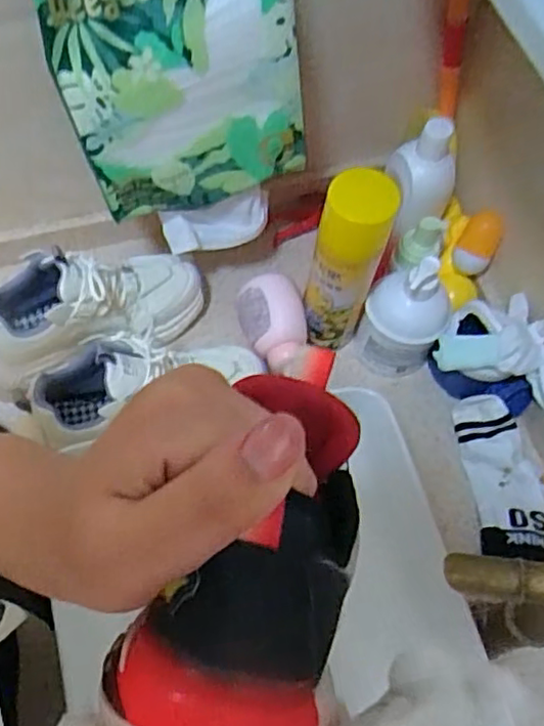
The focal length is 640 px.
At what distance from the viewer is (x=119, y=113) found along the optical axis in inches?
21.65

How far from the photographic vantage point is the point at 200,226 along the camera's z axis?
69.6 cm

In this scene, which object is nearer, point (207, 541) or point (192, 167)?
point (207, 541)

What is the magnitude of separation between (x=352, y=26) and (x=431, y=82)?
0.10 meters

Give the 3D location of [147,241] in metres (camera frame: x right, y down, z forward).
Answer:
(-0.157, -0.148, 0.800)

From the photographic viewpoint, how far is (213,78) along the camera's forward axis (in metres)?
0.55

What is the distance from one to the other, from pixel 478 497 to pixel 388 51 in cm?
45.3

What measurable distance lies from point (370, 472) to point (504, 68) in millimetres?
409

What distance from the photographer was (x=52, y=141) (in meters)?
0.69

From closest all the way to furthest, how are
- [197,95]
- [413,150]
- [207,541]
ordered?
[207,541] < [197,95] < [413,150]

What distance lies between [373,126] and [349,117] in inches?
1.15

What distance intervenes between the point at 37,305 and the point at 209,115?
28.6 centimetres

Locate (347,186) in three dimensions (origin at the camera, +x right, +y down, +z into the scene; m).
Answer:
(0.061, -0.147, 0.569)

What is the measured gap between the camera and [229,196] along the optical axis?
657 mm

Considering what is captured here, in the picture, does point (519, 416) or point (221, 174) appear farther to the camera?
point (519, 416)

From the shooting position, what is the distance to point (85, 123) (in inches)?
21.77

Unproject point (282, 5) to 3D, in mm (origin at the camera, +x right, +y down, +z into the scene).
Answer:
(5, -272, 522)

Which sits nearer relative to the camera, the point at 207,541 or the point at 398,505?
the point at 207,541

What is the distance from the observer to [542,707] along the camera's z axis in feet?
1.93

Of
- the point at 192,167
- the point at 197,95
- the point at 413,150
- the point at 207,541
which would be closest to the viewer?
the point at 207,541

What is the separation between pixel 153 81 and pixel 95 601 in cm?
45.8

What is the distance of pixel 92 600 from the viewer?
0.20m

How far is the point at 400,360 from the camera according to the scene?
2.321 ft
